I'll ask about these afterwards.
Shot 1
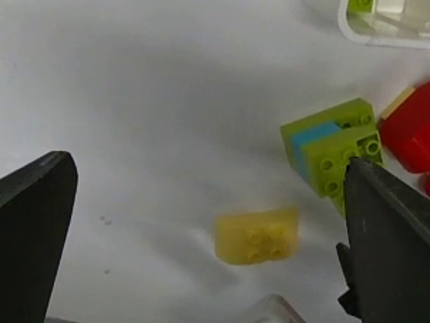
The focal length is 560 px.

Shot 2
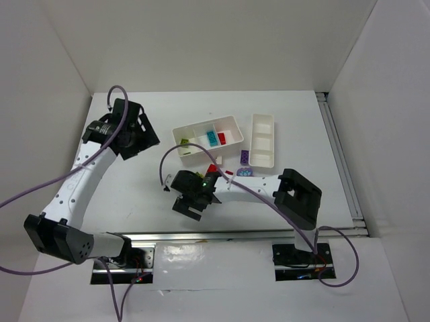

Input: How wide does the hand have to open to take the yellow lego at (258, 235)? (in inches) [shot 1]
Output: 1.4 inches wide.
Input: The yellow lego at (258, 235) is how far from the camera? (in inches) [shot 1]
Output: Estimated at 15.6 inches.
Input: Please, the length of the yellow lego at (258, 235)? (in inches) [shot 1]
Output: Roughly 2.4 inches.
